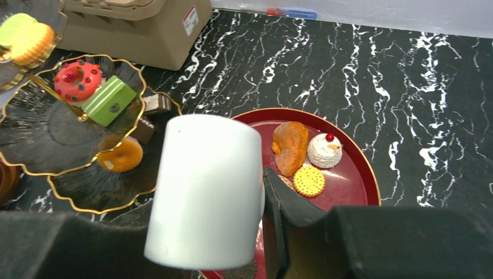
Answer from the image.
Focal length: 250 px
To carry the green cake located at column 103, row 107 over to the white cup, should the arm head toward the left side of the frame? No.
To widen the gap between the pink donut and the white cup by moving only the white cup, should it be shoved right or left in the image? Right.
